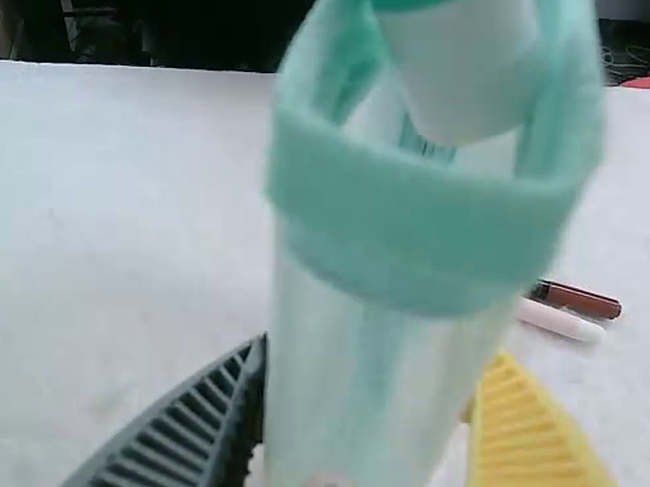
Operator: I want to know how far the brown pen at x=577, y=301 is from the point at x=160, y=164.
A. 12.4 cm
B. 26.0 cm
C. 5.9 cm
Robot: B
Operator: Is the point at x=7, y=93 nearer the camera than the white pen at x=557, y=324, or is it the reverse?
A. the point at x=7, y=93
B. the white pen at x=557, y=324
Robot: B
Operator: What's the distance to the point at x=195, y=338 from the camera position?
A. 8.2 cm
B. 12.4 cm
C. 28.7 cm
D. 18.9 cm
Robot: C
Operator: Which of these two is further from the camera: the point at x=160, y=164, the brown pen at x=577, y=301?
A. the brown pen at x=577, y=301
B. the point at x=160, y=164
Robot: B
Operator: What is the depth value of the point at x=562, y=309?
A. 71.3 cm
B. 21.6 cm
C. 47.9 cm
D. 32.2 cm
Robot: D
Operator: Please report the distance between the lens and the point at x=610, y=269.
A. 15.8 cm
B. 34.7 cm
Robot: B
